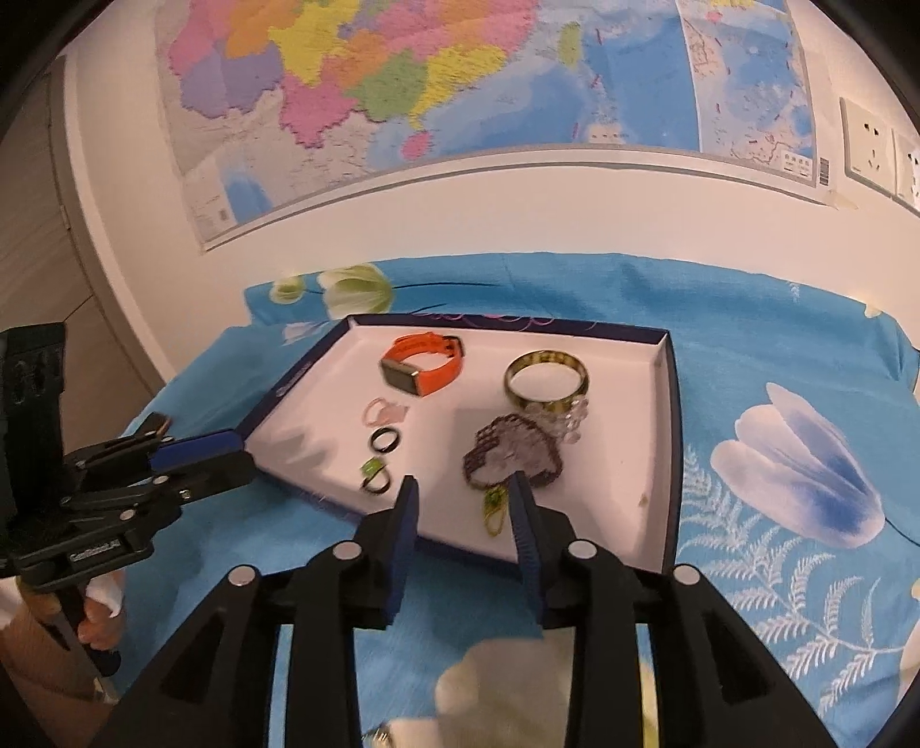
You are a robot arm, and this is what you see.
Hey, could you tell me where the orange smartwatch sits relative to the gripper camera? Give me x, y, z in mm, with the axes defined as x forward, y right, z down. -> (260, -41, -15)
